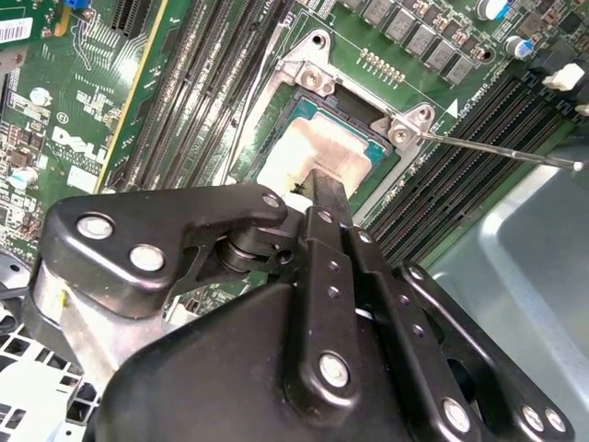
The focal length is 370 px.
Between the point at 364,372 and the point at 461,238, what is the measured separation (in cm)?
14.5

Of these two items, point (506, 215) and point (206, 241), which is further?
point (506, 215)

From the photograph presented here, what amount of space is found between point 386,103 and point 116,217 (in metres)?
0.12

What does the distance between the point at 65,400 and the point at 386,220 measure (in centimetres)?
22.8

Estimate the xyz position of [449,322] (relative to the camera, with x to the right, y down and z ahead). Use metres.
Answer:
(0.045, 0.030, 0.105)

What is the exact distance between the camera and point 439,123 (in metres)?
0.16

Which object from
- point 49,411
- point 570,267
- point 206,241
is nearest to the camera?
point 206,241

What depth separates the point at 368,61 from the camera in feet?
0.49

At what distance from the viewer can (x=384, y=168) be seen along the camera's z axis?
17.5cm

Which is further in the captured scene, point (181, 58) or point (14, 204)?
point (14, 204)

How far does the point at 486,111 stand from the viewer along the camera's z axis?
155 millimetres

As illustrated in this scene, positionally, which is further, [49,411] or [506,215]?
[49,411]

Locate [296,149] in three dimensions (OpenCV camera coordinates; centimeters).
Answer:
(0.2, -3.1, 16.2)

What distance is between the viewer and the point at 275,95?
0.516ft

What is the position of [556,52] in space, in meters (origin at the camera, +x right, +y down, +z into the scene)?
(0.096, -0.061, 0.132)

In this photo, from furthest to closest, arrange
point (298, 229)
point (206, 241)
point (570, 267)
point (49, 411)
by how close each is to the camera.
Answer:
point (49, 411), point (570, 267), point (298, 229), point (206, 241)

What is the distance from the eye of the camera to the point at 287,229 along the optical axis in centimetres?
11.3

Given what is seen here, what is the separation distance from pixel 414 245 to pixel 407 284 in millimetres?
90

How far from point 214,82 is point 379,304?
4.48 inches

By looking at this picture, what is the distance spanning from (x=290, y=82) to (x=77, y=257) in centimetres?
11.7

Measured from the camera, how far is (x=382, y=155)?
16.7 cm

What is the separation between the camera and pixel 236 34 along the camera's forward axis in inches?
5.66

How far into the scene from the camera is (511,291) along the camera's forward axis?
0.521ft
